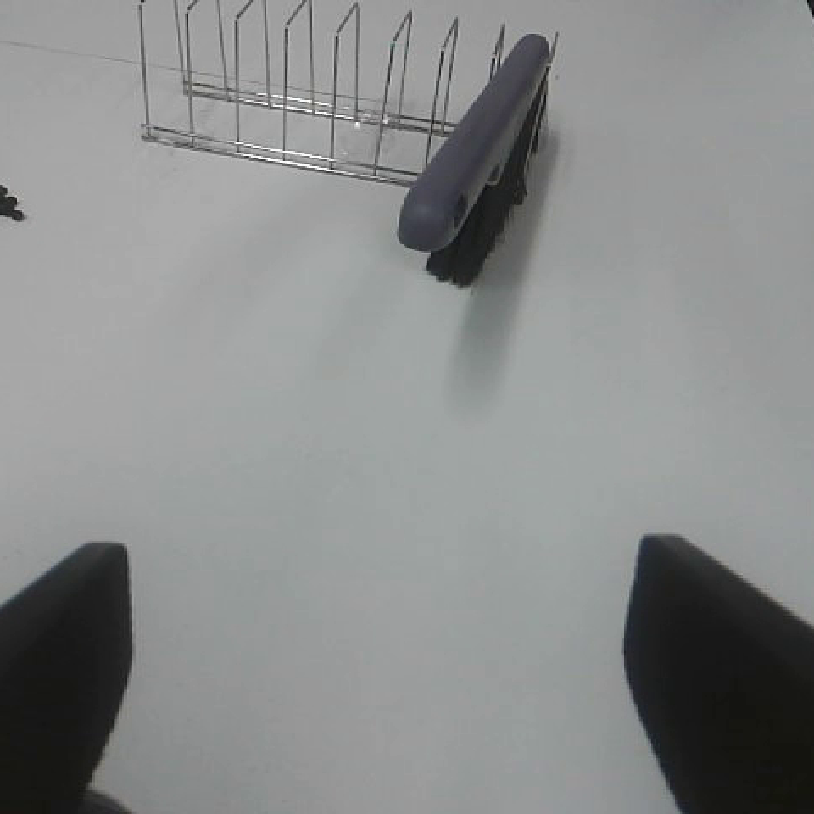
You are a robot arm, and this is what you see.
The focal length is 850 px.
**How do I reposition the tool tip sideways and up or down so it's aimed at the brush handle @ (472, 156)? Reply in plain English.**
2.2 inches right and 0.9 inches up should do it.

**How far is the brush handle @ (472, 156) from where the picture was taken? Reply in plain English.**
Roughly 17.3 inches.

